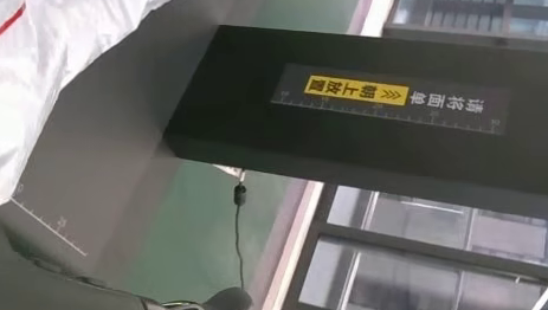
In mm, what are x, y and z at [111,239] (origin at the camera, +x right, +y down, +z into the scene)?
(-121, 64, 388)

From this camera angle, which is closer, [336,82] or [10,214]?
[10,214]

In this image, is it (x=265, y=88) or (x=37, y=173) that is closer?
(x=37, y=173)

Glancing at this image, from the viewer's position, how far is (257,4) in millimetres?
568

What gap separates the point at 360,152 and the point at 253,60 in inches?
5.51

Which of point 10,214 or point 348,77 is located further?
point 348,77

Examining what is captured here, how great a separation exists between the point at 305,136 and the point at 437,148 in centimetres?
10.0

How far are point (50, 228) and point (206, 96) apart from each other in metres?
0.172

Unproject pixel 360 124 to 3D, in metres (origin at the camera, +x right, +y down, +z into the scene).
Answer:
(0.067, -0.023, 0.392)

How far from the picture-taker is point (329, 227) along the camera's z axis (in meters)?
2.841

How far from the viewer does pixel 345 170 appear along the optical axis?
0.381 meters

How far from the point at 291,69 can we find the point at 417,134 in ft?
0.417

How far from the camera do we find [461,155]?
35.5 centimetres

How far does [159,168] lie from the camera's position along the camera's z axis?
1.425 feet

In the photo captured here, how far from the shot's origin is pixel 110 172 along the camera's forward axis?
1.241ft

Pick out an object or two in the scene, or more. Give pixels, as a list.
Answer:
- package [70,7]

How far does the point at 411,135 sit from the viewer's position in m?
0.375

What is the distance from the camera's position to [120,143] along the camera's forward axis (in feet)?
1.258
